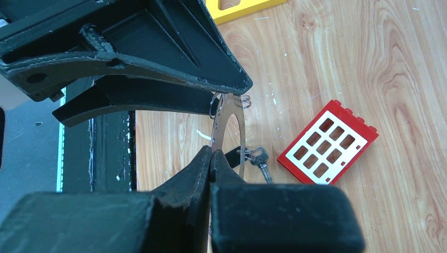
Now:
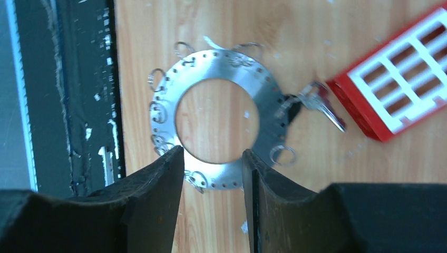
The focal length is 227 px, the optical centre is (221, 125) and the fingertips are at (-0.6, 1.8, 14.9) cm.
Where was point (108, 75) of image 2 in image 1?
[127, 161]
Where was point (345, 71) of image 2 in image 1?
[284, 153]
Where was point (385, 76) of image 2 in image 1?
[308, 153]
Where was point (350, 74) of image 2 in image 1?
[287, 155]
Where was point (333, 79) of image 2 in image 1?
[278, 159]
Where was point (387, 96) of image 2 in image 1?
[312, 165]
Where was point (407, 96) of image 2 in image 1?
[325, 164]
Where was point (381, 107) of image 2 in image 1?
[311, 173]
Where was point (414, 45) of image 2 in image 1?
[319, 133]
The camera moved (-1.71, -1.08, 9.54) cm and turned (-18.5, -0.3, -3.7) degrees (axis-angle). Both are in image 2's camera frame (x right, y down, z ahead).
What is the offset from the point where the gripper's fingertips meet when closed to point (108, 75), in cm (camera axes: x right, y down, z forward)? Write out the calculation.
In image 1: (127, 161)
Lens distortion: small
Corrected for the turn = (127, 161) rotated by (18.5, 0.3, 3.7) degrees = (128, 81)
Parallax in x = 128 − 108 = 20 px
Pixels from centre = 128 − 221 = -93 px
Depth = (focal length × move right − pixels from centre × move ahead) ÷ parallax = (227 × (-1.71) − (-93) × 9.54) ÷ 20 = (-388.17 − (-887.22)) ÷ 20 = 499.05 ÷ 20 = 25.0 cm
Right of the camera = (x − centre x) × depth ÷ focal length = (108 − 221) × 25.0 ÷ 227 = -12.4 cm
Down from the camera = (y − centre y) × depth ÷ focal length = (75 − 125) × 25.0 ÷ 227 = -5.5 cm
Offset = (right, down, depth) − fingertips = (-12.4, -5.5, 25.0) − (-0.6, 1.8, 14.9) = (-11.8, -7.3, 10.1) cm
Between the fingers? no
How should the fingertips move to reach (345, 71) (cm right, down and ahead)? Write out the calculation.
In image 1: (284, 153)
Lens distortion: small
Corrected for the turn = (284, 153) rotated by (18.5, 0.3, 3.7) degrees = (286, 83)
Parallax in x = 286 − 345 = -59 px
Pixels from centre = 286 − 221 = 65 px
Depth = (focal length × move right − pixels from centre × move ahead) ÷ parallax = (227 × (-1.71) − 65 × 9.54) ÷ (-59) = (-388.17 − 620.1) ÷ (-59) = -1008.27 ÷ (-59) = 17.1 cm
Right of the camera = (x − centre x) × depth ÷ focal length = (345 − 221) × 17.1 ÷ 227 = 9.3 cm
Down from the camera = (y − centre y) × depth ÷ focal length = (71 − 125) × 17.1 ÷ 227 = -4.1 cm
Offset = (right, down, depth) − fingertips = (9.3, -4.1, 17.1) − (-0.6, 1.8, 14.9) = (9.9, -5.9, 2.2) cm
Between the fingers? no
